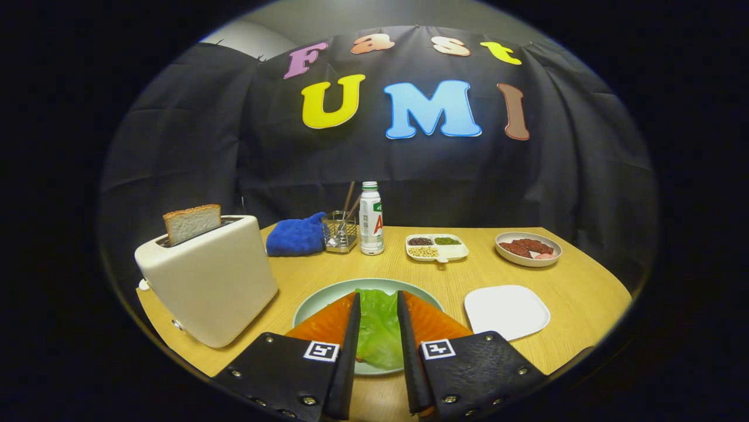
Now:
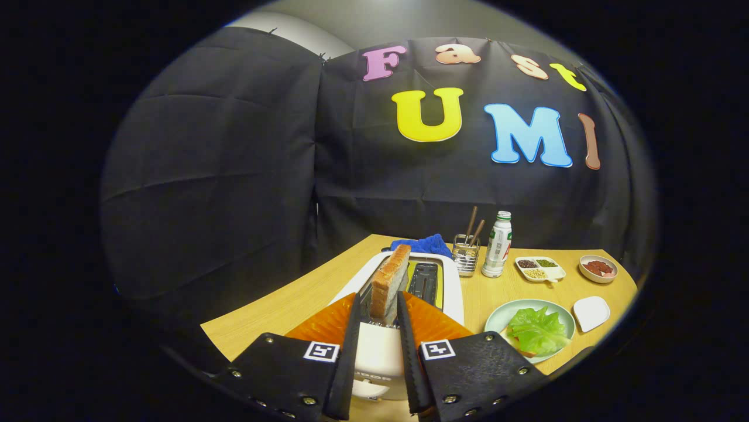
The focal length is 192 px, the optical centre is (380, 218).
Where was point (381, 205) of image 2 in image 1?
[288, 192]
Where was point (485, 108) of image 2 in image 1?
[386, 88]
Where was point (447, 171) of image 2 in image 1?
[342, 153]
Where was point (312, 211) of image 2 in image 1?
[237, 204]
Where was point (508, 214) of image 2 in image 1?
[373, 183]
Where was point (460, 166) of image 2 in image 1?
[355, 147]
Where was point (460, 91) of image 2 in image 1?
[362, 77]
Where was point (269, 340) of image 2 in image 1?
on the gripper
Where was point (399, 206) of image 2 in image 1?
[303, 191]
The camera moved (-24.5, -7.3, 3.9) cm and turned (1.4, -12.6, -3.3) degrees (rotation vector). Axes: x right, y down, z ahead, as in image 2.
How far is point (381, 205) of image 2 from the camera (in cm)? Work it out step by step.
In image 1: (288, 192)
Lens distortion: too large to triangulate
Depth by eye ≈ 88.9 cm
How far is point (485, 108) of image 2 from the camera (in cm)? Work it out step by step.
In image 1: (386, 88)
Lens distortion: too large to triangulate
Depth by eye ≈ 58.3 cm
